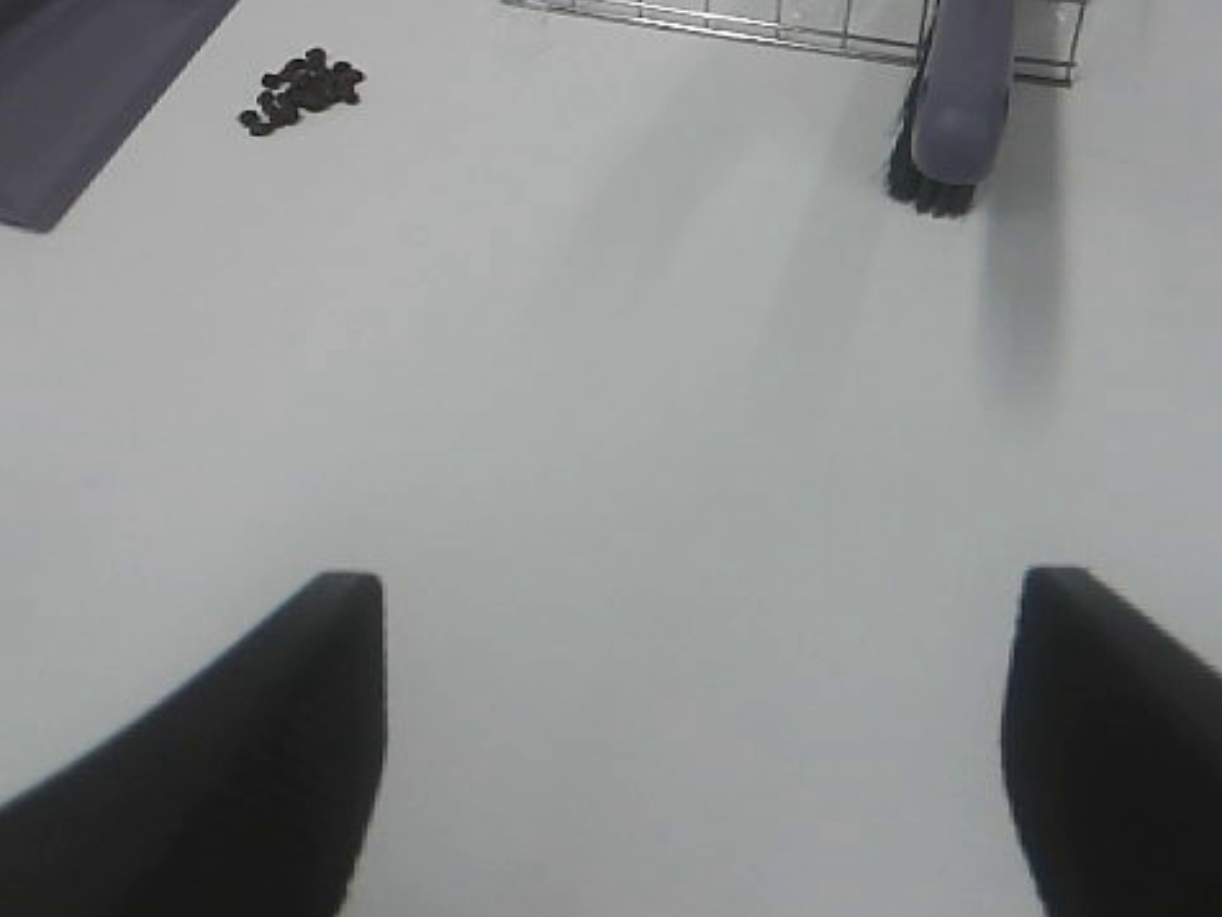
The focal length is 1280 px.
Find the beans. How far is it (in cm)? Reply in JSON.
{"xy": [306, 91], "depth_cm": 61.2}
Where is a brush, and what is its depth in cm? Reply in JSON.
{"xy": [963, 8], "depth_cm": 47.5}
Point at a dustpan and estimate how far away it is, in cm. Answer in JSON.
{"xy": [32, 73], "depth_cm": 61.5}
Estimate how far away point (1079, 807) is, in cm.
10.3
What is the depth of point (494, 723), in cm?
39.1
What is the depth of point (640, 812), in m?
0.373
